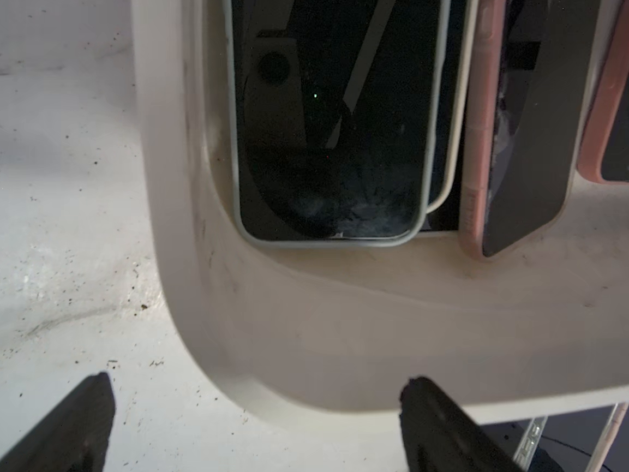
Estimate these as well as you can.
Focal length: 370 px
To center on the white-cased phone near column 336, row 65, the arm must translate right.
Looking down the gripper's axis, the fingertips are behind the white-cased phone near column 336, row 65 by 7.3 cm.
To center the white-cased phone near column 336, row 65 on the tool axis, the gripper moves 2.6 cm right and 6.6 cm up.
